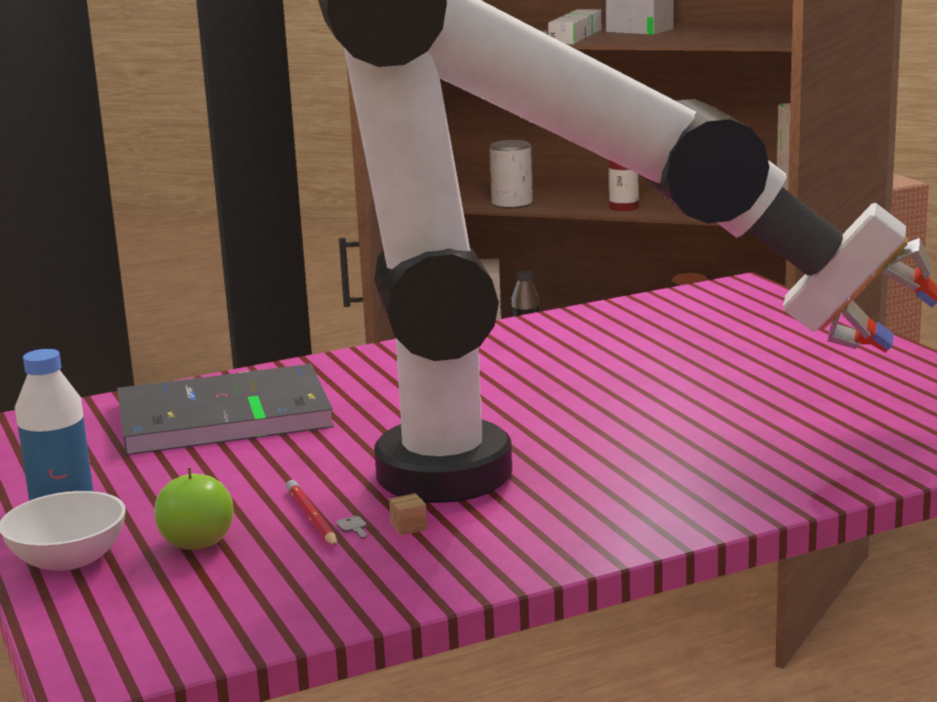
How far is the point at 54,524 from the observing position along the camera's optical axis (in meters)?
1.31

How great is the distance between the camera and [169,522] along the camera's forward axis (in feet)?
4.12

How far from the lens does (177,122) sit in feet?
16.77

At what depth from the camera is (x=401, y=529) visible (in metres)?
1.29

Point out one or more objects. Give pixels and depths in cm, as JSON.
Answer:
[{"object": "pencil", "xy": [311, 512], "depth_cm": 132.0}, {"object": "cube", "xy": [408, 514], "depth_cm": 129.0}]

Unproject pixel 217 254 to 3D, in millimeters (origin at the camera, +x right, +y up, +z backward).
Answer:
(-770, 296, -4745)

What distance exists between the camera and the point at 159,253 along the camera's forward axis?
4.78 metres

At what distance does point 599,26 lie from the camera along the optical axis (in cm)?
273.7

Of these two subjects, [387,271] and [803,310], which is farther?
[803,310]

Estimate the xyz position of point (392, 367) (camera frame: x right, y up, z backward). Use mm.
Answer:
(-83, -18, -1679)

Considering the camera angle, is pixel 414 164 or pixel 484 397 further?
pixel 484 397

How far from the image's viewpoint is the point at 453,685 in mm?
2375

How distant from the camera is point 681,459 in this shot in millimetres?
1417

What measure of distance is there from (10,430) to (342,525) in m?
0.44

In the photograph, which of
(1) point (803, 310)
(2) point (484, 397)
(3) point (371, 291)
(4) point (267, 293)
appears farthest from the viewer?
(4) point (267, 293)

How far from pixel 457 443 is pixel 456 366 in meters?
0.07

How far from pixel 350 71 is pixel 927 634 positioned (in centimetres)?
159.8

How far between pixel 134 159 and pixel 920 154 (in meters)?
2.55
